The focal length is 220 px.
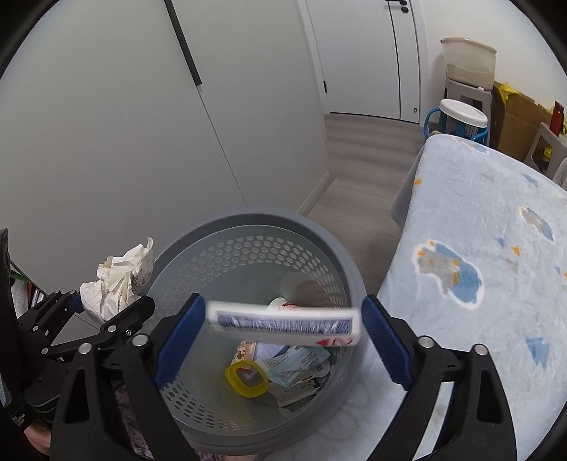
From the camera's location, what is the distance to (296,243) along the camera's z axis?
0.834ft

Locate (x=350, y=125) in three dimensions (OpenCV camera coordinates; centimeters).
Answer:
(50.3, -84.9, 144.5)

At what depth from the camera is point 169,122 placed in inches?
13.55

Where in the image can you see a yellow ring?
(246, 381)

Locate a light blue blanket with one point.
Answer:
[478,248]

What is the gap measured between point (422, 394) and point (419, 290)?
14.5 centimetres

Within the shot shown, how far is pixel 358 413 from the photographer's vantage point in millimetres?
115

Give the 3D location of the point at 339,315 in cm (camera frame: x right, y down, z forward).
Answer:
(2.7, 3.8, 9.9)

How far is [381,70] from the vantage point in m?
1.12

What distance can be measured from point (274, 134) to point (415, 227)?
1.745 ft

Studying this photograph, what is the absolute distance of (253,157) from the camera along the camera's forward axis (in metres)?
0.57

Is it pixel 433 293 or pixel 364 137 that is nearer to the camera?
pixel 433 293

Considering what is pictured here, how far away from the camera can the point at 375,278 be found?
662mm

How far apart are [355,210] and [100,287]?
883mm

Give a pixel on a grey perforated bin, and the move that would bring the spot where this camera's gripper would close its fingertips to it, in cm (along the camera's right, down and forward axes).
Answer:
(319, 231), offset (3.4, -4.3, 8.6)

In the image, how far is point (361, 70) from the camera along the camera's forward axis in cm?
121.2

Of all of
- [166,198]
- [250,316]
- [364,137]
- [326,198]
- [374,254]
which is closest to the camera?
[250,316]

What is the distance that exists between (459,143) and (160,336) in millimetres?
524

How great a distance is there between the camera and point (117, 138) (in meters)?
0.27

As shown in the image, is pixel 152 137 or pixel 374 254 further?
pixel 374 254
